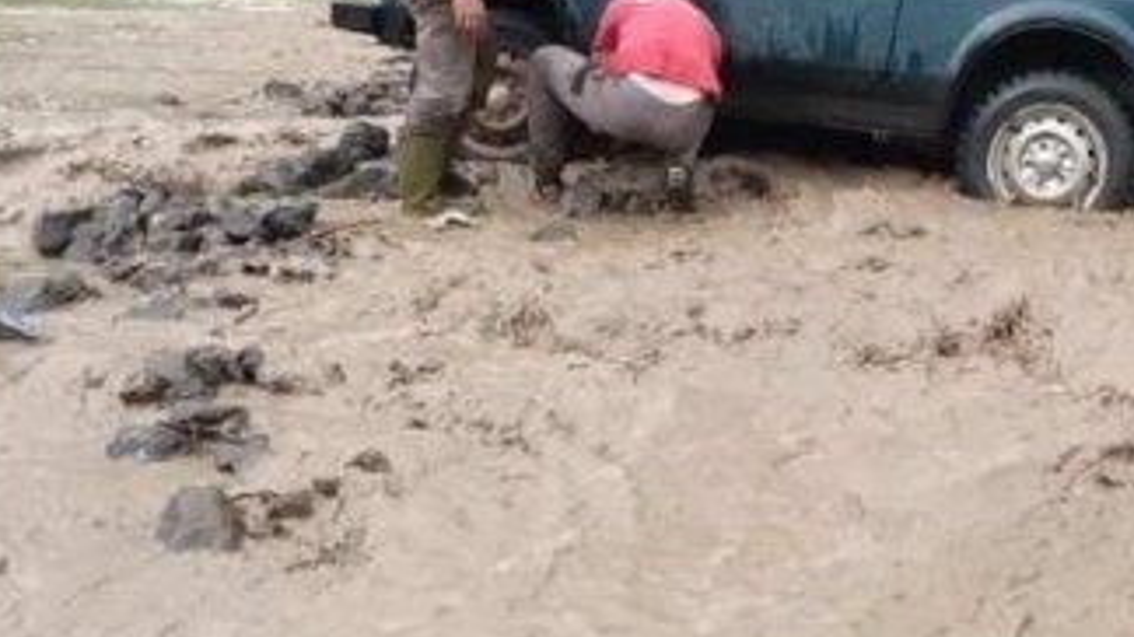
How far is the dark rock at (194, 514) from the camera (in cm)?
574.6
